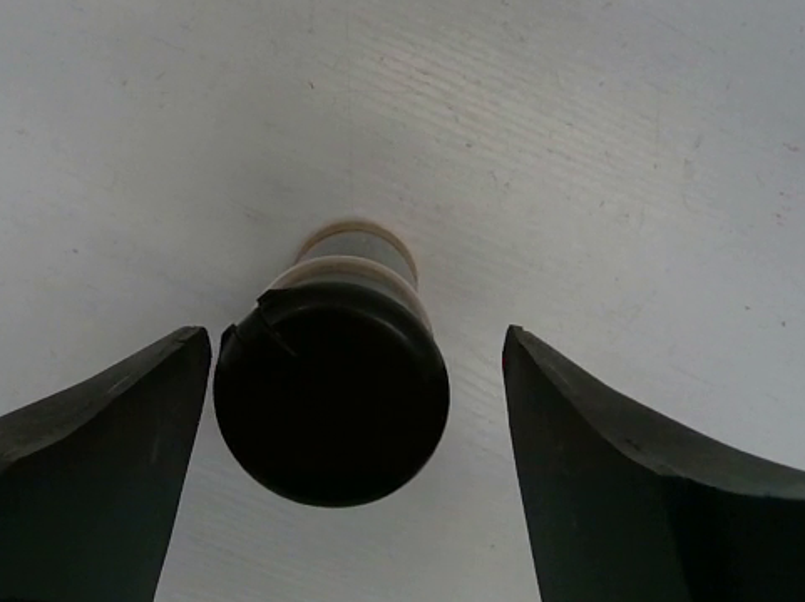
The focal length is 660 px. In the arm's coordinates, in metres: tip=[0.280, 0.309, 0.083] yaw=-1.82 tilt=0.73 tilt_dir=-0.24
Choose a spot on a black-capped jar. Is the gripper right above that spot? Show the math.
Black-capped jar: pixel (332, 398)
Going straight down, the gripper lands at: (354, 346)
Offset right in the image ≈ -0.002 m
Offset up in the image ≈ 0.003 m
Image right, in the arm's axes = (cos(yaw), sin(yaw)) = (cos(-1.82), sin(-1.82)) = (-0.247, -0.969)
Image up, in the arm's axes = (-sin(yaw), cos(yaw)) = (0.969, -0.247)
Move = offset right × image right + offset up × image up = -0.002 × (-0.247, -0.969) + 0.003 × (0.969, -0.247) = (0.003, 0.001) m
New position = tip + move = (0.280, 0.309) + (0.003, 0.001) = (0.283, 0.310) m
Distance to move = √(0.003² + 0.001²) = 0.003 m
Lined up (within 0.02 m)? 0.003 < 0.02, so yes
